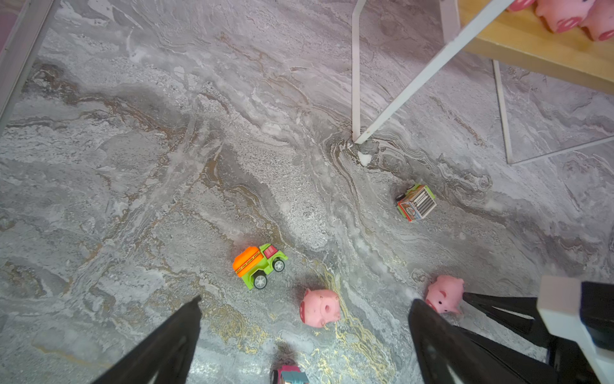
Would pulling the pig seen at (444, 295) to the left bring it closer to the centre of the photo?
yes
Sliding the orange truck toward the pig? Push it right or left, as the camera sees it?
right
With respect to the orange truck, does a rightward slide of the gripper in the camera image move it away from it or toward it?
away from it
